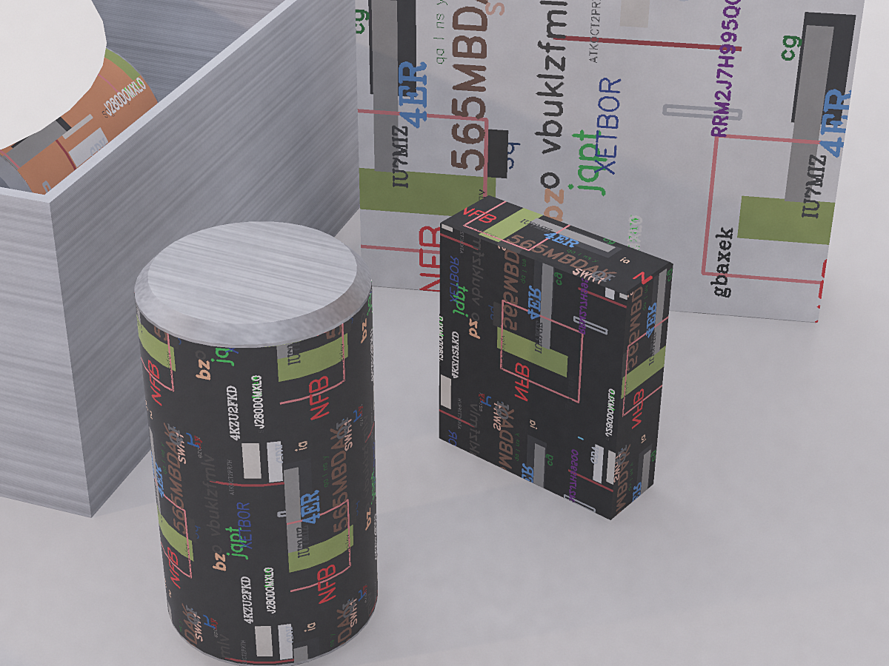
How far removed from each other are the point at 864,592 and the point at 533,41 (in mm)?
239

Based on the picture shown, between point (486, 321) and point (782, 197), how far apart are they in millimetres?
154

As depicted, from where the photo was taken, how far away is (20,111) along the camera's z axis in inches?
25.19

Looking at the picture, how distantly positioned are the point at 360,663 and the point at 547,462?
0.350 feet

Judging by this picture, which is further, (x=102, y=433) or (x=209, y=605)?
(x=102, y=433)

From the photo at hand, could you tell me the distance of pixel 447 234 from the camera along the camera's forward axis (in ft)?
1.826

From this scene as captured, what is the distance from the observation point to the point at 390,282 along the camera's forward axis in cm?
69.5

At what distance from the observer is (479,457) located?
23.37 inches

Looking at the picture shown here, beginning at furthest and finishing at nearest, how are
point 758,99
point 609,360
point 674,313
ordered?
point 674,313 → point 758,99 → point 609,360

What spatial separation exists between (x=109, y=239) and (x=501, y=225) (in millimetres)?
129

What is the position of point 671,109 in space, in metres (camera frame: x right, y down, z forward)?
(0.087, -0.086, 0.635)

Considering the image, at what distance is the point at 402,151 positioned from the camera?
662 mm

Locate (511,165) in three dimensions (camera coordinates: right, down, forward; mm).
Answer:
(27, -67, 658)

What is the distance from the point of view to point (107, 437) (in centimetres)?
56.3

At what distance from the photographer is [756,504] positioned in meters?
0.572

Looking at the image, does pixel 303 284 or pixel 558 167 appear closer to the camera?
pixel 303 284

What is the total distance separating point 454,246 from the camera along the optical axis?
1.826ft
